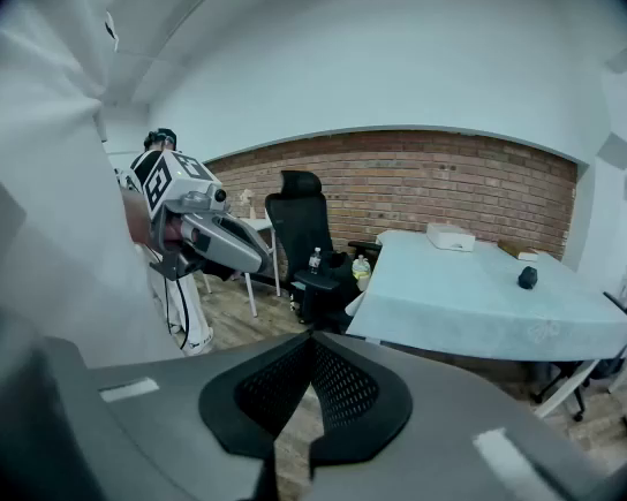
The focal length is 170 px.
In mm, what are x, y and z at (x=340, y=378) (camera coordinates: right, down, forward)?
(14, 68, 80)

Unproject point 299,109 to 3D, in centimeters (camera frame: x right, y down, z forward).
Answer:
(-10.6, -101.7, 105.7)

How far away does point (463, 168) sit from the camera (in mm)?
857

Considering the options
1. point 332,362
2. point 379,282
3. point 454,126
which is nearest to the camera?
point 332,362

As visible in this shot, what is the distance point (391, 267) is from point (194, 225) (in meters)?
0.69

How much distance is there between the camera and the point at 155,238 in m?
0.17

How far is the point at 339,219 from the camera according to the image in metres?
1.31

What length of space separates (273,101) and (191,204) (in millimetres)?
1470

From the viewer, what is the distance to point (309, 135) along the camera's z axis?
1.10m

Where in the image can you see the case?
[528,279]

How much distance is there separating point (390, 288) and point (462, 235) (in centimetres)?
62.2

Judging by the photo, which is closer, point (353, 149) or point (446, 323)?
point (446, 323)

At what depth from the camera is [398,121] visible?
841 mm

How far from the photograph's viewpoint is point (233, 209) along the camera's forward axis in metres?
1.74

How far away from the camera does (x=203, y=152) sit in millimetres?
1564

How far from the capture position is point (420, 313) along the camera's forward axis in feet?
1.35

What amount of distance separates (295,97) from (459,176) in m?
1.27

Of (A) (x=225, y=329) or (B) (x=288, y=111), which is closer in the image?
(B) (x=288, y=111)
